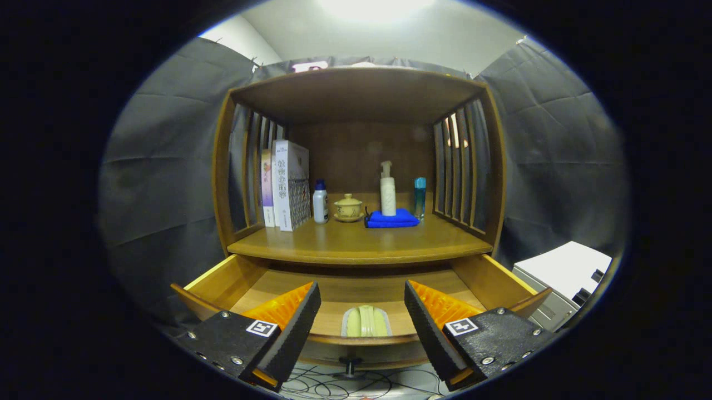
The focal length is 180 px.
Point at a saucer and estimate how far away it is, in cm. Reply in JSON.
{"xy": [349, 219], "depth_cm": 49.5}
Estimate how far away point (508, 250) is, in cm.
82.9
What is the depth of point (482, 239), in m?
0.314
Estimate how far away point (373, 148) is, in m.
0.581
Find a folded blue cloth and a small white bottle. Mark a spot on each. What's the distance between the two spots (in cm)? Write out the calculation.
Folded blue cloth: pixel (392, 219), depth ≈ 45.8 cm
Small white bottle: pixel (320, 202), depth ≈ 47.8 cm
Offset across the image ≈ 19.7 cm
Depth offset = 47.8 - 45.8 = 2.0 cm
Total distance = sqrt(offset across the image^2 + depth offset^2) = sqrt(19.7^2 + 2.0^2) = 19.8 cm
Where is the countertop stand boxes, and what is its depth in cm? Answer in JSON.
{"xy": [289, 186], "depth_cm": 40.3}
